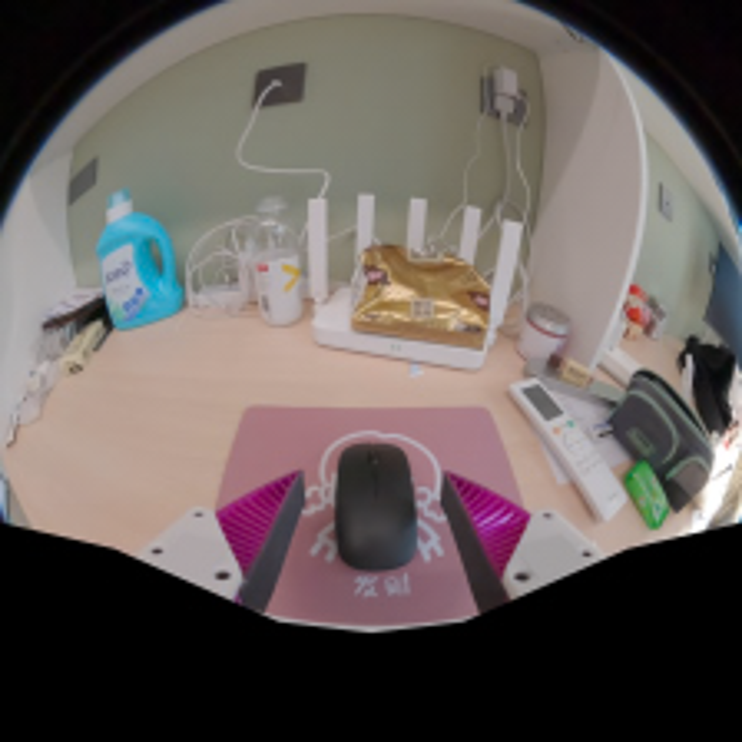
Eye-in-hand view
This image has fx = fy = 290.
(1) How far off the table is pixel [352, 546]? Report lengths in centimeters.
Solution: approximately 2.6 cm
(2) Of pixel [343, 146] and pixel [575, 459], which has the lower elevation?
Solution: pixel [575, 459]
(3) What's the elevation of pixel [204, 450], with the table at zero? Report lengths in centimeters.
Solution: approximately 0.0 cm
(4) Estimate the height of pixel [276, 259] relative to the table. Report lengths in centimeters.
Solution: approximately 10.5 cm
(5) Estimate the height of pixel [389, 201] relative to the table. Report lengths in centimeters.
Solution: approximately 16.6 cm
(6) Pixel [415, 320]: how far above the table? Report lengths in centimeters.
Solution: approximately 5.8 cm
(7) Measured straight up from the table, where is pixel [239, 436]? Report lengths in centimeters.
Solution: approximately 0.0 cm
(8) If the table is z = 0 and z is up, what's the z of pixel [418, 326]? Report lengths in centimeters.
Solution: approximately 5.3 cm
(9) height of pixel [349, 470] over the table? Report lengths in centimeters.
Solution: approximately 2.7 cm
